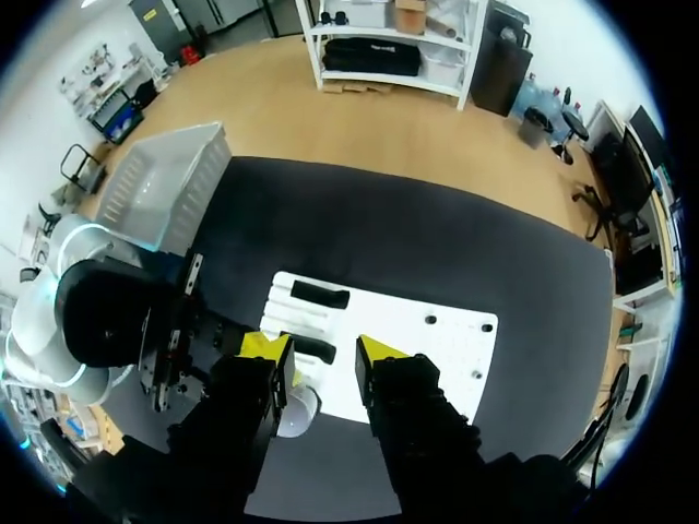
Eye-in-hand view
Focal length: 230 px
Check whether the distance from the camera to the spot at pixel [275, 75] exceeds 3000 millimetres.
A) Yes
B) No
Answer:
B)
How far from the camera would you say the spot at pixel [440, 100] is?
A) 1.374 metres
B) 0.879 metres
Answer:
A)
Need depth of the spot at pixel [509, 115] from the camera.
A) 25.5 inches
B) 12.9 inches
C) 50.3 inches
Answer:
C)
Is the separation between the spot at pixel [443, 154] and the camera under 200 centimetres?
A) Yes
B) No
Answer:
A)
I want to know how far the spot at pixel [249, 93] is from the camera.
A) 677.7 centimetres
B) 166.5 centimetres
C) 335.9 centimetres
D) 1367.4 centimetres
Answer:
B)
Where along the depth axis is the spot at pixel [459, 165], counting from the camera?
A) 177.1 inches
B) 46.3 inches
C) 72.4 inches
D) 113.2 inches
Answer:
B)
